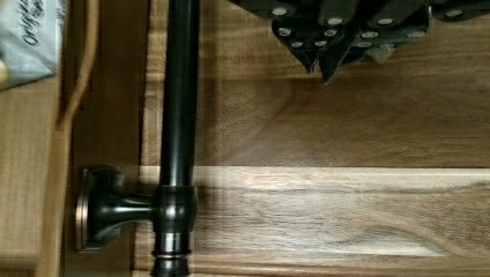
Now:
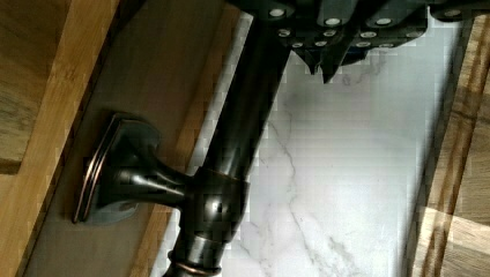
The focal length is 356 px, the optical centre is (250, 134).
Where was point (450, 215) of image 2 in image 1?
hidden
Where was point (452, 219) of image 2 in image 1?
hidden
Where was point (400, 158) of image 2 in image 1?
hidden
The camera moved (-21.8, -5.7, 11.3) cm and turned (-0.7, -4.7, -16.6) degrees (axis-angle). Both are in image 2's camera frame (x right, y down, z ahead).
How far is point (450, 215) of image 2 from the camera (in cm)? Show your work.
Same point in image 1: hidden, so can't triangulate
Estimated depth: about 19.5 cm
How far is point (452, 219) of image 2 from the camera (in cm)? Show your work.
Same point in image 1: hidden, so can't triangulate
Estimated depth: about 19.5 cm
